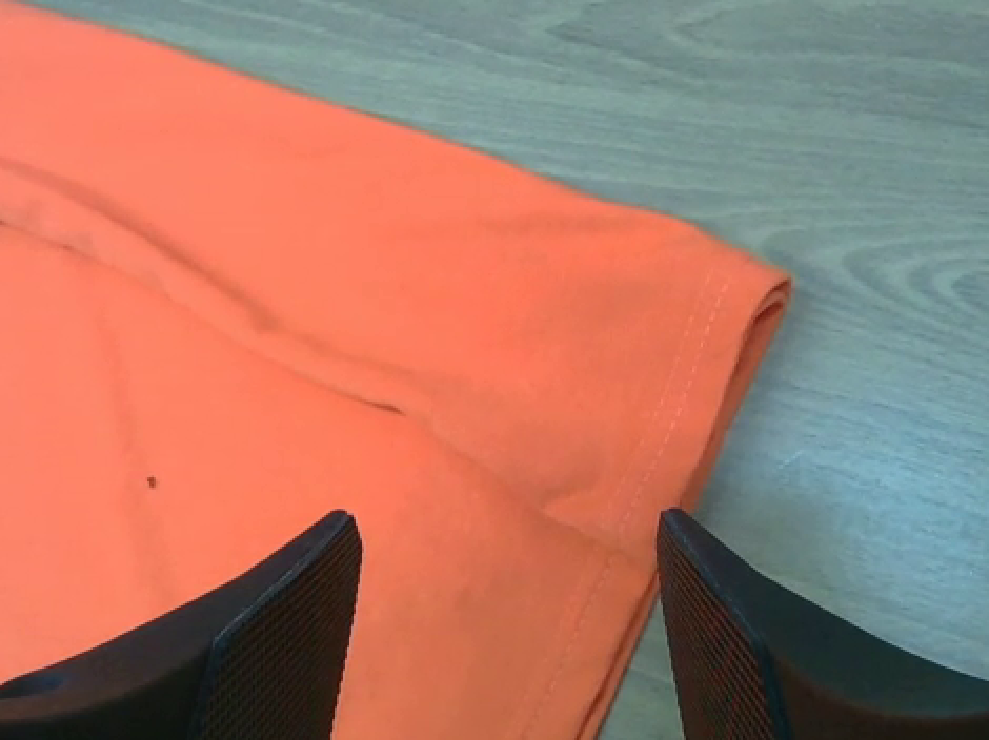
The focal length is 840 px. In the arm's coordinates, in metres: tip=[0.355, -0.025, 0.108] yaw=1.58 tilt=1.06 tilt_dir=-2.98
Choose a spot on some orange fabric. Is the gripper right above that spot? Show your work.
Orange fabric: at (186, 305)
Spot straight below the gripper: (593, 539)
Gap right in the picture ≈ -0.141 m
Gap up in the picture ≈ 0.081 m
Picture right, in the arm's axes = (cos(yaw), sin(yaw)) = (cos(1.58), sin(1.58)) = (-0.009, 1.000)
Picture up, in the arm's axes = (-sin(yaw), cos(yaw)) = (-1.000, -0.009)
Move = gap right · picture right + gap up · picture up = -0.141 · (-0.009, 1.000) + 0.081 · (-1.000, -0.009) = (-0.080, -0.142) m
Target = tip + move = (0.355, -0.025) + (-0.080, -0.142) = (0.275, -0.167) m
Length of the move = √((-0.080)² + (-0.142)²) = 0.163 m
Lined up (within 0.02 m)? 0.163 ≥ 0.02, so no
